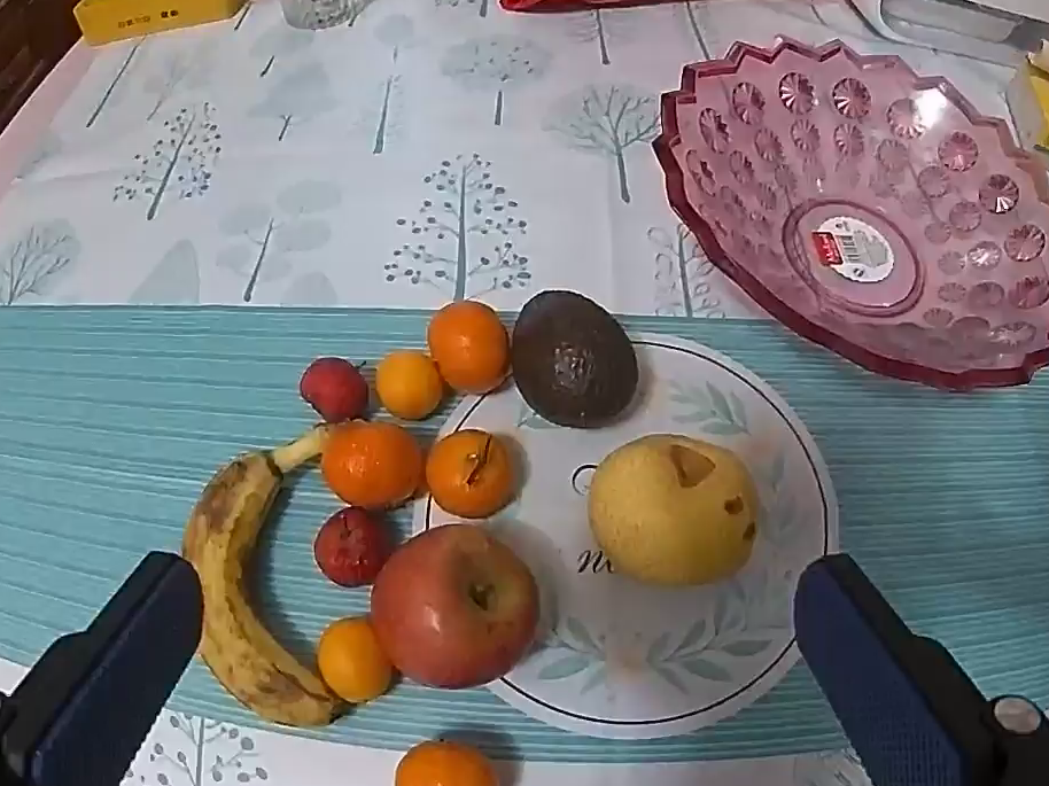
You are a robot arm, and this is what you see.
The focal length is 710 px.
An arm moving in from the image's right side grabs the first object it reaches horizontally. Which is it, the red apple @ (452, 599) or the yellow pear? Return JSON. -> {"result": "the yellow pear"}
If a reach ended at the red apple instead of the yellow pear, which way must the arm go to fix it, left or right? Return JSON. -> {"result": "right"}
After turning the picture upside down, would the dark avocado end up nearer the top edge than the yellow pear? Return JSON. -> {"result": "no"}
